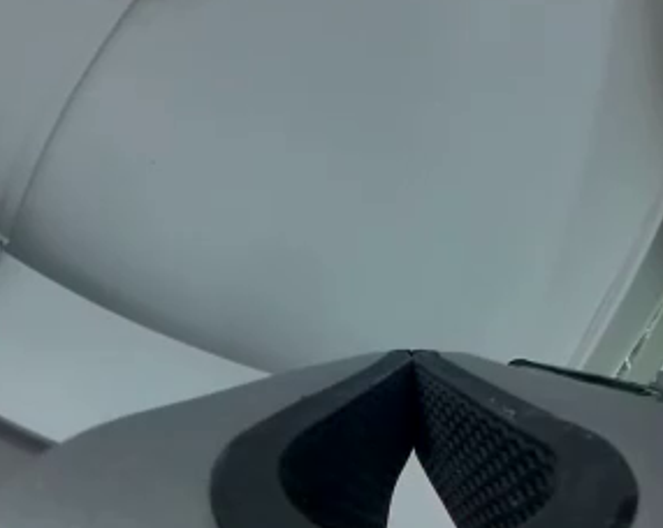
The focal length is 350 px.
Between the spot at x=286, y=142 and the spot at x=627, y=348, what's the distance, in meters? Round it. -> 3.17 m.
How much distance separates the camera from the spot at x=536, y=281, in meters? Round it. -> 1.05 m.
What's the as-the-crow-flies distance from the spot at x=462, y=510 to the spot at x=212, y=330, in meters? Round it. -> 0.68 m.
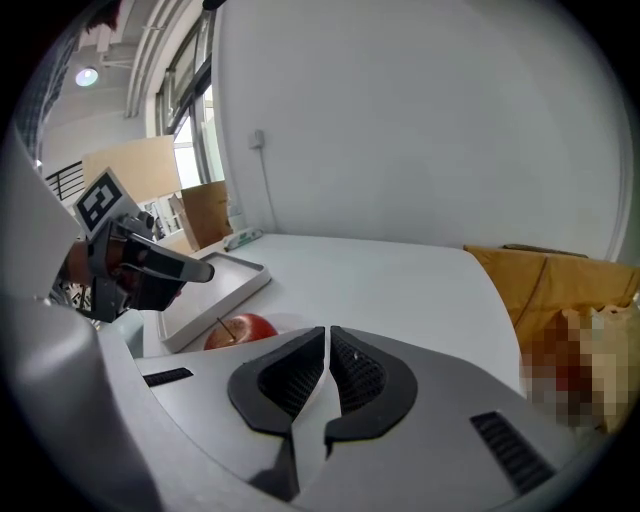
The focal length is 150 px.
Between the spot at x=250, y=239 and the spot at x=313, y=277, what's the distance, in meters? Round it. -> 0.49 m.
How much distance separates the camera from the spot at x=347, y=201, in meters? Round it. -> 0.58 m.
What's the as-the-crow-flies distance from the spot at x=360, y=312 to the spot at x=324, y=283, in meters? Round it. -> 0.10 m.
